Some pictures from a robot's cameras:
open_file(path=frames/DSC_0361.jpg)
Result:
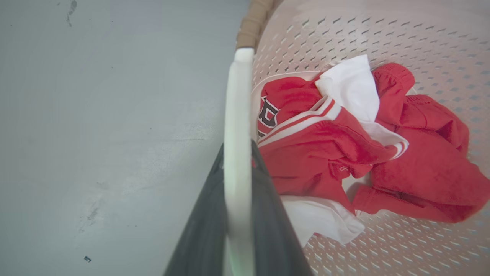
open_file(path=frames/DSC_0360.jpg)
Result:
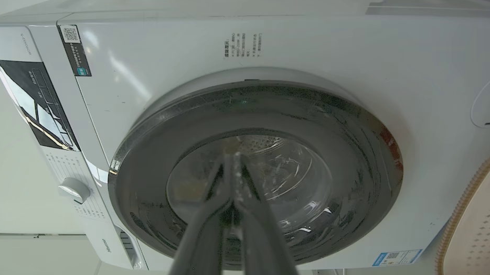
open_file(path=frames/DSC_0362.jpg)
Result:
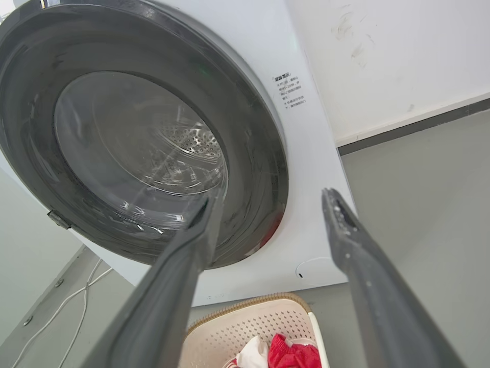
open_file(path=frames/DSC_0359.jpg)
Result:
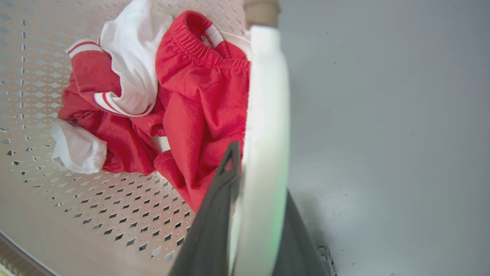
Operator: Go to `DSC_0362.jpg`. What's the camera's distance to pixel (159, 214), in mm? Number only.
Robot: 545
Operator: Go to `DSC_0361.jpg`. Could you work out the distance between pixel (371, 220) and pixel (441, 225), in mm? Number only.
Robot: 79
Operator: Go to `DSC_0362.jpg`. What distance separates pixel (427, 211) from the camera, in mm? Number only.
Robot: 644
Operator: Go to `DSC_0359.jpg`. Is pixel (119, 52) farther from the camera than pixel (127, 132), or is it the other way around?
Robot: pixel (127, 132)
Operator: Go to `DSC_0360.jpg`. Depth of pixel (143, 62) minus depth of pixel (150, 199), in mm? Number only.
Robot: -109
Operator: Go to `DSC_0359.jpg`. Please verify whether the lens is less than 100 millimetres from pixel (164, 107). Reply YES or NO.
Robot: NO
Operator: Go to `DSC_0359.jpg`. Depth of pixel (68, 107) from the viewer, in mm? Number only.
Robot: 211
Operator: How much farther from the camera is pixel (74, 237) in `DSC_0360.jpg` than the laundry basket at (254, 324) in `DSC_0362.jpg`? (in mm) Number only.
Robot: 836
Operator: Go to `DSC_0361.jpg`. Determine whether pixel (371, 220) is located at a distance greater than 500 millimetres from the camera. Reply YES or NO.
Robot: NO
